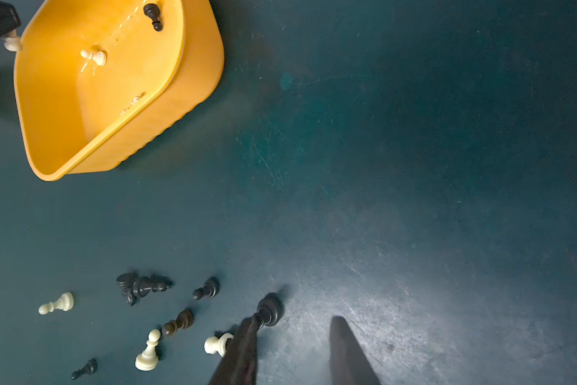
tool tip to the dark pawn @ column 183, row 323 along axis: 0.126 m
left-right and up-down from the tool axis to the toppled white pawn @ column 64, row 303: left 0.288 m; down 0.219 m
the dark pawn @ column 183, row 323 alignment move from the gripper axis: left 0.100 m; down 0.159 m
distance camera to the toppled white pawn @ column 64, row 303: 0.372 m
